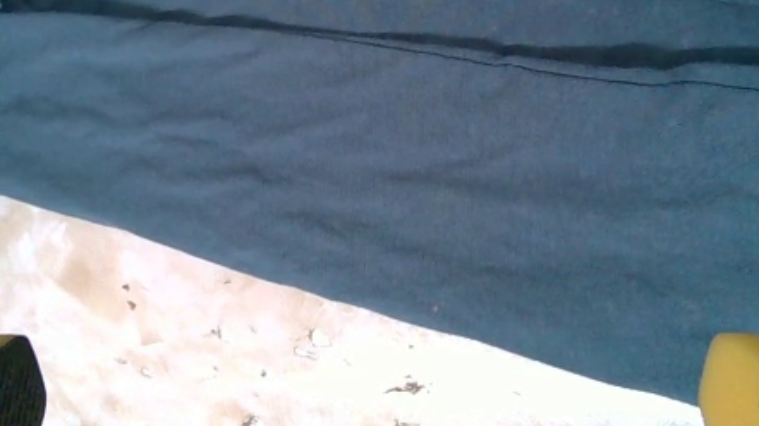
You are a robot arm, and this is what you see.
lateral move to align with the blue cloth near x=479, y=16 (meters) ... 0.036 right
range to the blue cloth near x=479, y=16 (meters) ... 0.215
